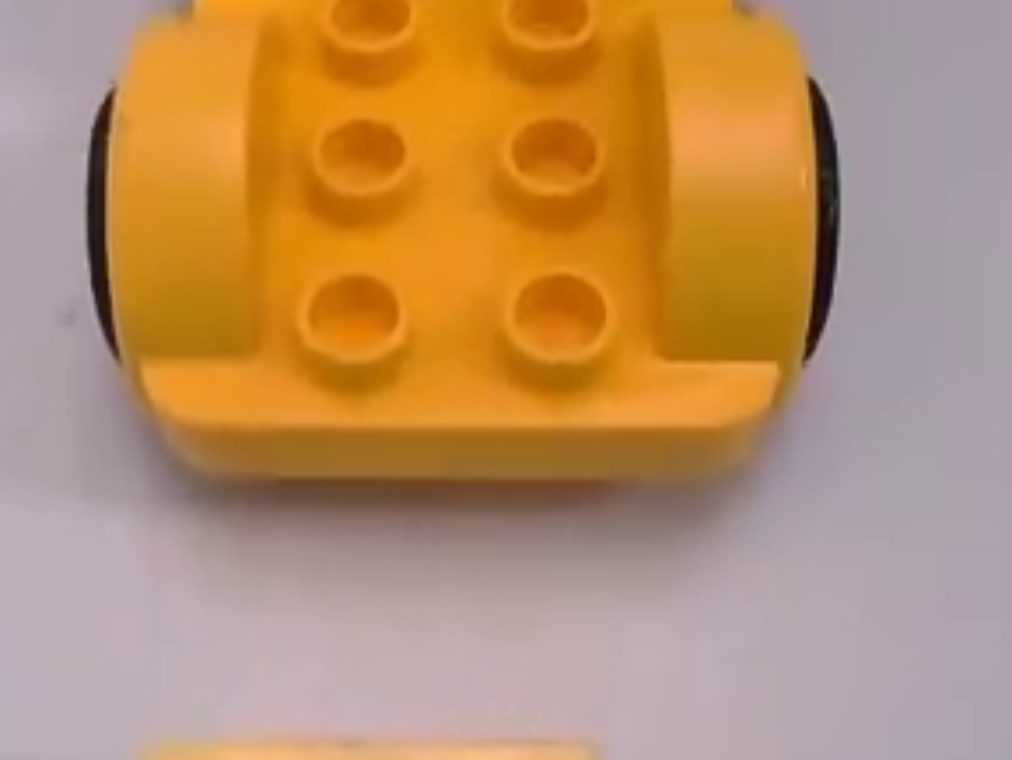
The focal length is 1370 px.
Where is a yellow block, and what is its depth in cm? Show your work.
Location: (481, 232)
Opposite edges: (110, 210), (814, 210)
Span in pixels = 814 − 110 = 704 px
Physical span ≈ 5.5 cm
Distance from the camera = focal length × physical span ÷ span in pixels = 1370 × 5.5 ÷ 704 = 10.7 cm
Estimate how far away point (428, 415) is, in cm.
10.8
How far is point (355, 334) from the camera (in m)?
0.109
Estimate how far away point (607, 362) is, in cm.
10.7
